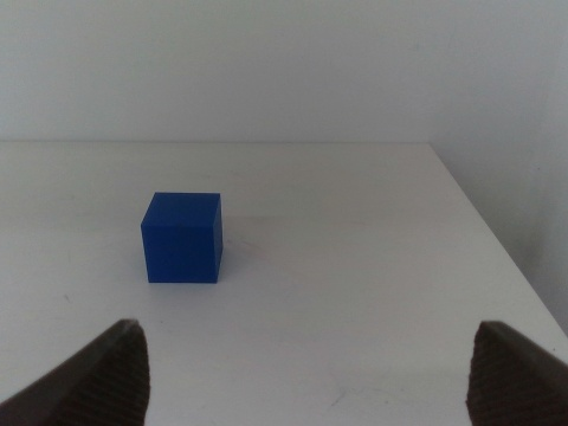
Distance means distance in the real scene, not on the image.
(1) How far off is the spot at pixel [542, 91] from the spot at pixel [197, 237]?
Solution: About 0.484 meters
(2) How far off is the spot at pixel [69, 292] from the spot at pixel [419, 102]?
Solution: About 0.452 meters
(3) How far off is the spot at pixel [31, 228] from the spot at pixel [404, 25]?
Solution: About 0.442 meters
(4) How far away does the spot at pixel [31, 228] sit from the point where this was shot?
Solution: About 0.467 meters
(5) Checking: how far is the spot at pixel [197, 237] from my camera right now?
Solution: About 0.385 meters
